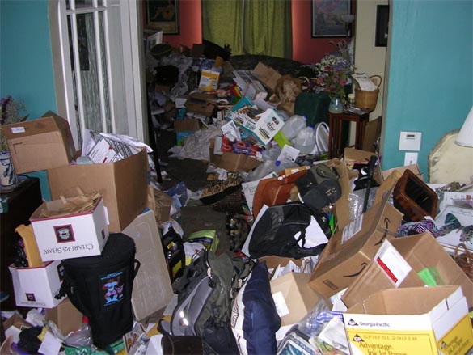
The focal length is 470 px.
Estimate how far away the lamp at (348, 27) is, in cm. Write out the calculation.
Edges: (347, 14), (347, 36)
Actual size ~ 24.9 cm
Size in the image = 36 - 14 = 22 px
Depth = focal length * actual size / size in the image = 470 * 24.9 / 22 = 532.0 cm
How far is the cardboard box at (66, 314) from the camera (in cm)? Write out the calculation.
Edges: (55, 306), (76, 330)
Actual size ~ 16.8 cm
Size in the image = sqrt((76 - 55)**2 + (330 - 306)**2) = 32 px
Depth = focal length * actual size / size in the image = 470 * 16.8 / 32 = 246.8 cm
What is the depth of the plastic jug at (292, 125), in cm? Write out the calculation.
Edges: (284, 136), (304, 116)
Actual size ~ 26.7 cm
Size in the image = sqrt((304 - 284)**2 + (136 - 116)**2) = 28 px
Depth = focal length * actual size / size in the image = 470 * 26.7 / 28 = 448.2 cm
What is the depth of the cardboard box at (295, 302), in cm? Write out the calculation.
Edges: (285, 274), (299, 321)
Actual size ~ 23.3 cm
Size in the image = sqrt((299 - 285)**2 + (321 - 274)**2) = 49 px
Depth = focal length * actual size / size in the image = 470 * 23.3 / 49 = 223.5 cm
